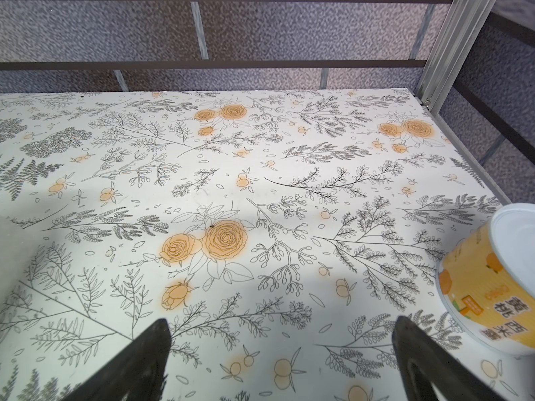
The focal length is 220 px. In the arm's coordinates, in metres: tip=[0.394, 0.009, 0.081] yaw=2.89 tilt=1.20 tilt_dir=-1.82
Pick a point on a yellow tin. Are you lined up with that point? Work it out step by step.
Yellow tin: at (517, 288)
Where the gripper would land, going straight down: (280, 361)
Gap right in the image ~ 0.131 m
Gap up in the image ~ 0.025 m
Image right, in the arm's axes = (cos(yaw), sin(yaw)) = (cos(2.89), sin(2.89)) = (-0.969, 0.249)
Image up, in the arm's axes = (-sin(yaw), cos(yaw)) = (-0.249, -0.969)
Move = gap right * image right + gap up * image up = 0.131 * (-0.969, 0.249) + 0.025 * (-0.249, -0.969) = (-0.133, 0.008) m
Target = tip + move = (0.394, 0.009) + (-0.133, 0.008) = (0.261, 0.017) m
Distance to move = sqrt((-0.133)**2 + 0.008**2) = 0.133 m
Lined up (within 0.02 m)? 0.133 >= 0.02, so no
